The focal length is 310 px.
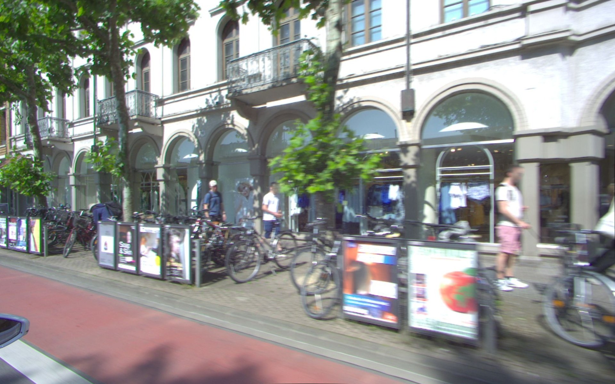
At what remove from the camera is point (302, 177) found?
15.1 ft

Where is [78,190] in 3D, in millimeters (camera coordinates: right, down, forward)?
(-12278, -374, 16843)

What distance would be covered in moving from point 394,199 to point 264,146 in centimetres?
447

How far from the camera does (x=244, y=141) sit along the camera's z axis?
1146cm

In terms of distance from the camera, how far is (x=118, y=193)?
714 inches

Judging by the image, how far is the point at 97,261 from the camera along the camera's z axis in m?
7.28

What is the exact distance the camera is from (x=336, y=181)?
5.14 metres

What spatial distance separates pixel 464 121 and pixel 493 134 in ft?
4.05

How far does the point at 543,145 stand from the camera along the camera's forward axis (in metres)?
6.51

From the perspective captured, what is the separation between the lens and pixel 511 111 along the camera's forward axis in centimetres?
702

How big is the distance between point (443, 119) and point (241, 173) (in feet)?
25.5

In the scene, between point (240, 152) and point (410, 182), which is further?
point (240, 152)

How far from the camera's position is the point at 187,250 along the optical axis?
5.21 metres

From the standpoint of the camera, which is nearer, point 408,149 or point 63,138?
point 408,149

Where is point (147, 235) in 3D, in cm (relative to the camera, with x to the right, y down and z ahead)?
(-295, 66, 578)

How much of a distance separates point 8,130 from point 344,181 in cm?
2809

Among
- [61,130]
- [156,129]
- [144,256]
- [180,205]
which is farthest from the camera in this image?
[61,130]

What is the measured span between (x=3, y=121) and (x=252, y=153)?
23.1 m

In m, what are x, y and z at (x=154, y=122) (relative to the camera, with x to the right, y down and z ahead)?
(-6.09, -2.88, 12.46)

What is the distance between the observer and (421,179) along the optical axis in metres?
9.11

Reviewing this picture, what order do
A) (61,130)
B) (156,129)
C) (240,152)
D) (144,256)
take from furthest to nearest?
(61,130) → (156,129) → (240,152) → (144,256)

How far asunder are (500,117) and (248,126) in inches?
288

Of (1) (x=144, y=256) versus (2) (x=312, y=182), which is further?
(1) (x=144, y=256)
